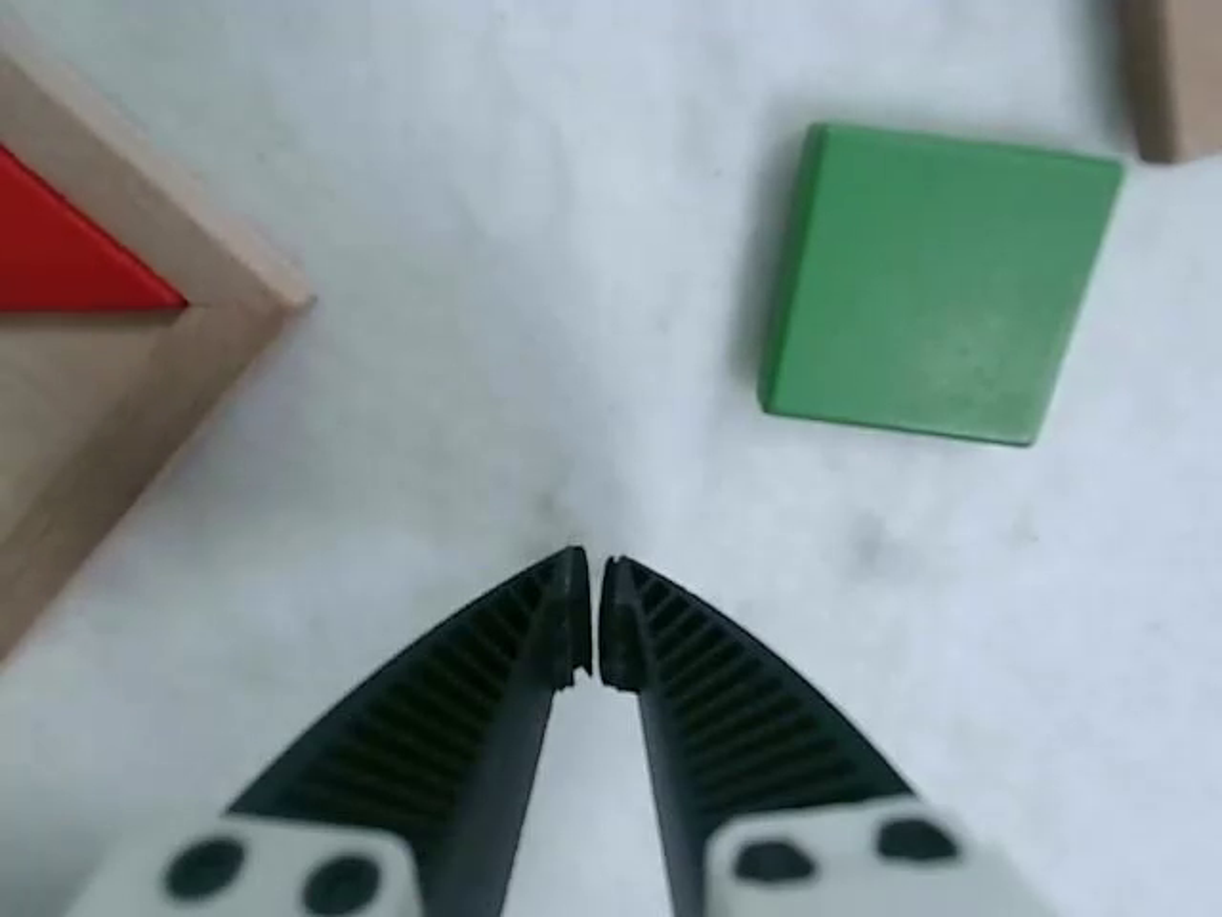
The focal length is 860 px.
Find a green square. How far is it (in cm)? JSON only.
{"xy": [940, 256], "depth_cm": 10.1}
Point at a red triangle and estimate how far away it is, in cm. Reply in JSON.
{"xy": [62, 266], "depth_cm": 10.8}
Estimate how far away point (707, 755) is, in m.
0.087
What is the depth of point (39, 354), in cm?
11.6
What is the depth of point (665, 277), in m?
0.112
